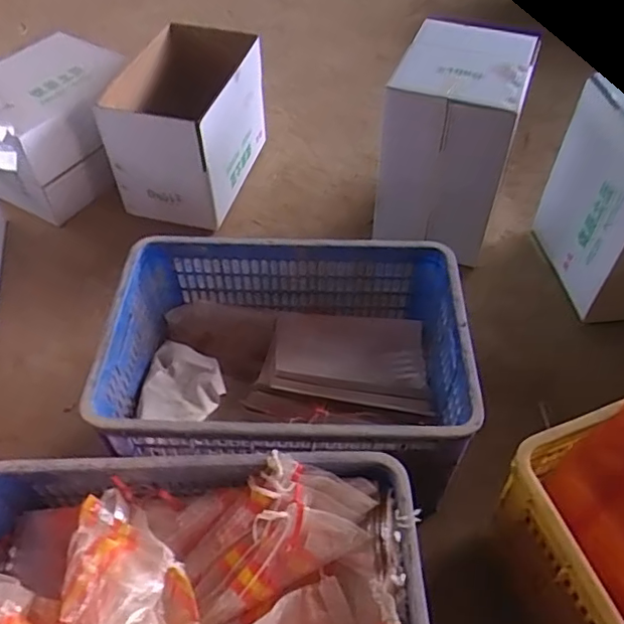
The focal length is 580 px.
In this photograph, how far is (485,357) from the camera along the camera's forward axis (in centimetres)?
121.1

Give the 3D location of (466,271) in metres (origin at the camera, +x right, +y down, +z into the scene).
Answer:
(0.355, -0.094, 1.342)

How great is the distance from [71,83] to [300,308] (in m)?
0.760

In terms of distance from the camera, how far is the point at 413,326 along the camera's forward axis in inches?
42.50

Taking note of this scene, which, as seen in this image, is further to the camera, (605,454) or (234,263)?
(234,263)

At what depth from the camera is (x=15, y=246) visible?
1370mm

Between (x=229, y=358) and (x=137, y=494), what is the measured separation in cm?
38.7

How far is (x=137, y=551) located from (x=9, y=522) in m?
0.224

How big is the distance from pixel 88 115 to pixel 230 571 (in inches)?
39.54

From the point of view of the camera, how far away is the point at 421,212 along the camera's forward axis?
4.384 feet

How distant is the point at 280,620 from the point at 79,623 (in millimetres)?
206

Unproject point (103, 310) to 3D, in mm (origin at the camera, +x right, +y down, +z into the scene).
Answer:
(-427, -3, 1194)

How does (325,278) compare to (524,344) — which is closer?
(325,278)

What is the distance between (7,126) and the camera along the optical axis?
118.8 cm

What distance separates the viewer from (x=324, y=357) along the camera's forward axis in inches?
40.93

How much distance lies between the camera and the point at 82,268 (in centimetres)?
128.3

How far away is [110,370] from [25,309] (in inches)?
21.57

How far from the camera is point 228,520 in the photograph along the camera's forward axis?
69.5 centimetres

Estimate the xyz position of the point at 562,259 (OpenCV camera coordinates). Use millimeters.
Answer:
(559, -118, 1305)

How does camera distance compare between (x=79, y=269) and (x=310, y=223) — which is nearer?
(x=79, y=269)

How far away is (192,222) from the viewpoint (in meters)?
1.381

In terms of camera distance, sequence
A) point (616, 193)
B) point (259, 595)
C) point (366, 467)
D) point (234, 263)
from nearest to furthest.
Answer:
point (259, 595)
point (366, 467)
point (234, 263)
point (616, 193)

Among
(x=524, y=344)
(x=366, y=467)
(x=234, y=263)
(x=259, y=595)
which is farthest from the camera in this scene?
(x=524, y=344)
